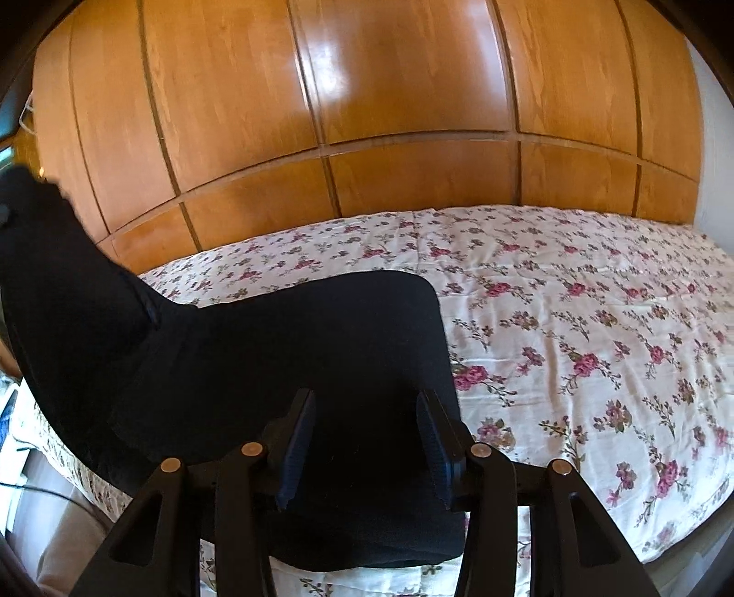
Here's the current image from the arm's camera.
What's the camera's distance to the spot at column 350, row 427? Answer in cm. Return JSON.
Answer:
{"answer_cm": 13.8}
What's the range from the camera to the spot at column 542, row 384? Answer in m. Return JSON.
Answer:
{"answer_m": 0.171}
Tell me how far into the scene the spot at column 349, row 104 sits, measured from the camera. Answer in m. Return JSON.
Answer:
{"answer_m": 0.418}
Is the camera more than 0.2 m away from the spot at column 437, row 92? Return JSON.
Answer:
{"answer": true}
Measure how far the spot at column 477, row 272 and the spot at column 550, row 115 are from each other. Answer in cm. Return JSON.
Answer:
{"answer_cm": 44.3}
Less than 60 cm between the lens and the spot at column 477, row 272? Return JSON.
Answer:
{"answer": true}
